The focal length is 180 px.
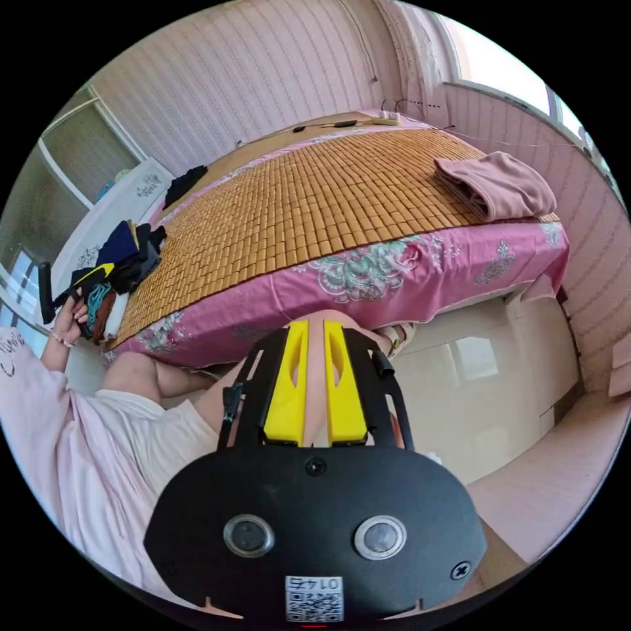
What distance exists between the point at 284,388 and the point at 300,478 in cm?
3.8

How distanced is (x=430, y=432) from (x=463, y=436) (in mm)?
161

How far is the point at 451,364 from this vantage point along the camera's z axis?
25.59 inches

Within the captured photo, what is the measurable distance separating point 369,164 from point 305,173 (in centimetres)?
22.4

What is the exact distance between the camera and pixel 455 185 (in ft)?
1.007

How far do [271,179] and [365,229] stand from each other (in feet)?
1.726

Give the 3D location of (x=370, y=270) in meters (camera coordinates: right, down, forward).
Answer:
(0.098, -0.098, 0.328)

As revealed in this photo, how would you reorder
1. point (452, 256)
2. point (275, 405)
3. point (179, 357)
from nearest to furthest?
point (275, 405)
point (452, 256)
point (179, 357)

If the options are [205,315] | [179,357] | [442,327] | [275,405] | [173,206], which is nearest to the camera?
[275,405]

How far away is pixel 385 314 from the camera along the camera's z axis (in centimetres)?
42.2

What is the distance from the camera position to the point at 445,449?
0.529 metres

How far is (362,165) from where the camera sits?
46.2 centimetres

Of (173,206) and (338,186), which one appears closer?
(338,186)

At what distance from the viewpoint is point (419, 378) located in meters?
0.671

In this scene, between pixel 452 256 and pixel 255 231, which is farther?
pixel 255 231

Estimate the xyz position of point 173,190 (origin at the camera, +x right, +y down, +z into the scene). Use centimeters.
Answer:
(-121.2, -111.3, 103.3)

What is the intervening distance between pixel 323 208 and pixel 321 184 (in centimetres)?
13.9

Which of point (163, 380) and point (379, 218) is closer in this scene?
point (379, 218)

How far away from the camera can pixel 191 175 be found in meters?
1.067

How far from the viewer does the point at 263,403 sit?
0.067 meters

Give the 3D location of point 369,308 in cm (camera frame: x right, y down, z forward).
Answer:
(11.3, -3.1, 39.0)

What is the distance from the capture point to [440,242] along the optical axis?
29.5cm

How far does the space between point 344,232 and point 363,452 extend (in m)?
0.384
